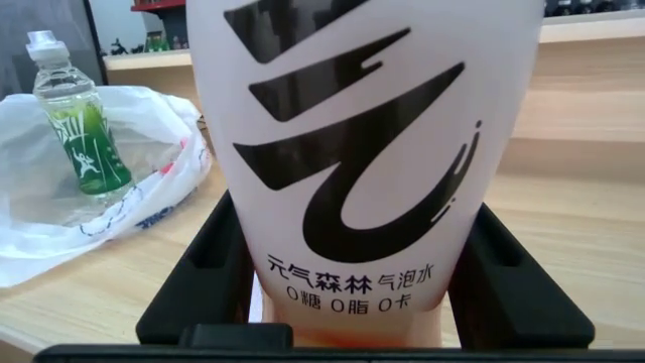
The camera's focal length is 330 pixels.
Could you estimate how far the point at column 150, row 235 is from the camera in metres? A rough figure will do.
0.40
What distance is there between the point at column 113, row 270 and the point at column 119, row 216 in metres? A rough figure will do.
0.07
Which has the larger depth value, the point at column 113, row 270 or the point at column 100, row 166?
point at column 100, row 166
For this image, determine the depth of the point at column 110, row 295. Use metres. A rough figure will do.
0.32
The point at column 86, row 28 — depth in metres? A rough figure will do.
0.62
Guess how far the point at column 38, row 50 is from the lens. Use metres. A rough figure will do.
0.42
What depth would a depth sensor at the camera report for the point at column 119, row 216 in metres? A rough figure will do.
0.39
